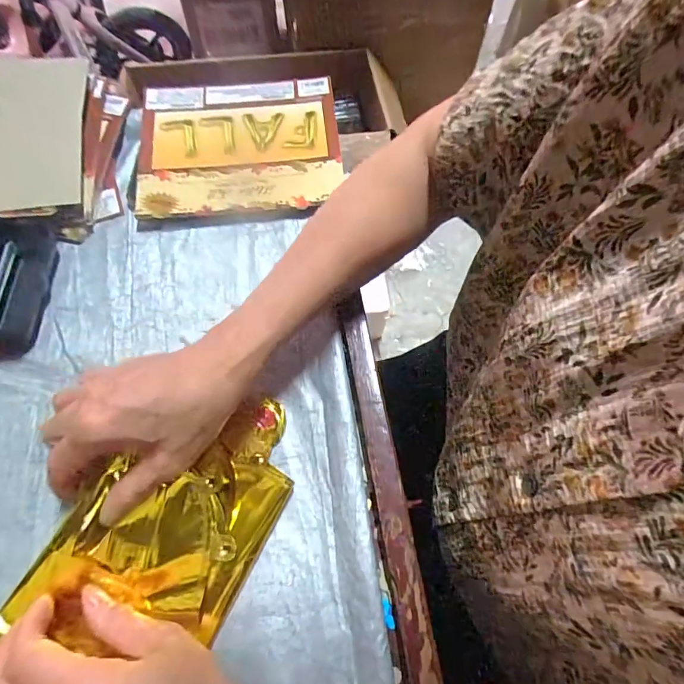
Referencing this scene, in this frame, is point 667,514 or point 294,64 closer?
point 667,514

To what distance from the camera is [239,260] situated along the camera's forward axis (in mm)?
390

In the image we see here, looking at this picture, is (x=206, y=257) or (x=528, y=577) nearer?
(x=528, y=577)

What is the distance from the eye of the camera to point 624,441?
0.196 metres

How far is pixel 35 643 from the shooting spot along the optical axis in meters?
0.248

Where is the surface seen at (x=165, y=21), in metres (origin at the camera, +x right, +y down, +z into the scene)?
(-0.533, -0.971, 1.297)

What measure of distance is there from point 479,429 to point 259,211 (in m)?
0.272

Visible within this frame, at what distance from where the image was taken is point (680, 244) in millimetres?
185

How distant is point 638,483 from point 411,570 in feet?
0.533

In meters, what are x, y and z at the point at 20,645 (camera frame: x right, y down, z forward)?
(-0.187, 0.176, 0.249)

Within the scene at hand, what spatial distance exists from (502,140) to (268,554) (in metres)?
0.316

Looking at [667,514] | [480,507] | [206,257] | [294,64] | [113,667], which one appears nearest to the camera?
[667,514]

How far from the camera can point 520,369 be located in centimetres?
26.0

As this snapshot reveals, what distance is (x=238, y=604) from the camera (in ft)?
0.958

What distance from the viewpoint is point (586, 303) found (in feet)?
0.724

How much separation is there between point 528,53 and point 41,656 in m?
0.442

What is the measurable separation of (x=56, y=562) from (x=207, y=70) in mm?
1226

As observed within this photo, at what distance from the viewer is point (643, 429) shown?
0.189m

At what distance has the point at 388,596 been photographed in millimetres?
293

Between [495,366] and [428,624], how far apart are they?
0.564 feet

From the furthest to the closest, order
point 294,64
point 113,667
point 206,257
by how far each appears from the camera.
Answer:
point 294,64 > point 206,257 > point 113,667

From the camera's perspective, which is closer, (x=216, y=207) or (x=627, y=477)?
(x=627, y=477)

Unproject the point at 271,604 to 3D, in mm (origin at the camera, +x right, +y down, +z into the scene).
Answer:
(-48, 179, 293)
